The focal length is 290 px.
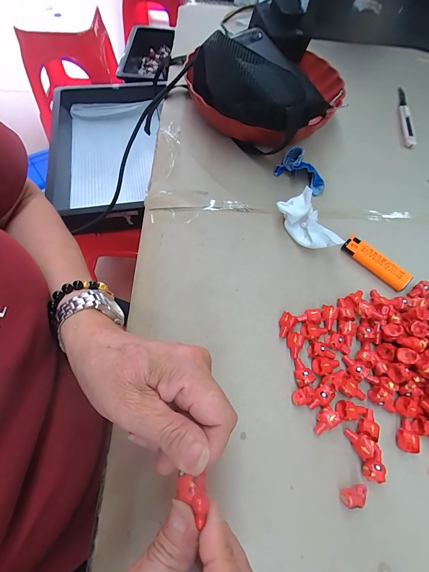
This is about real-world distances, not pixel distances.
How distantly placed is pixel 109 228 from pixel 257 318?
1.554 ft

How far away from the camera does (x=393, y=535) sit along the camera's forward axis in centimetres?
22.4

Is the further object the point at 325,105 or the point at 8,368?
the point at 325,105

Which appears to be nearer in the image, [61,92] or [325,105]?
[325,105]

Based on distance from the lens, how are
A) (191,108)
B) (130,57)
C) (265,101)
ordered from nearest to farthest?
(265,101) → (191,108) → (130,57)

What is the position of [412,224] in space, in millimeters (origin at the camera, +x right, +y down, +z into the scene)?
(257, -80, 373)

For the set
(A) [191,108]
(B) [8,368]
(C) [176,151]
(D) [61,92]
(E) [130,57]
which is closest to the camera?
(B) [8,368]

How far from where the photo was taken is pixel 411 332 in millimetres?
283

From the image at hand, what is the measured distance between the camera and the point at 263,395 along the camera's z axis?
0.268 metres

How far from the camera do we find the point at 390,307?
30.0 cm

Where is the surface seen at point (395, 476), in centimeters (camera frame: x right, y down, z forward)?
(15.4, 16.1, 24.4)

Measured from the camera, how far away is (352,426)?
25.9 centimetres

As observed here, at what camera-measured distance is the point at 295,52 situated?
47.9cm

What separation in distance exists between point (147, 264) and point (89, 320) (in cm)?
13.0

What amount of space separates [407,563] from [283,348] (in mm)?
181

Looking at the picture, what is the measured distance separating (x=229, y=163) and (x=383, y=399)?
13.61 inches

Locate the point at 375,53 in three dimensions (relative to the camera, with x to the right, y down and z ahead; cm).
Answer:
(35.6, -51.6, 63.8)

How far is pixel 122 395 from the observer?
0.538ft

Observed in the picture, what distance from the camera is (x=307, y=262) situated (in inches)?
13.09

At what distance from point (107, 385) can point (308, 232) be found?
0.859 feet

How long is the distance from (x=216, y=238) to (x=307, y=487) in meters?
0.260

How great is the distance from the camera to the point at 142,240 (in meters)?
0.347
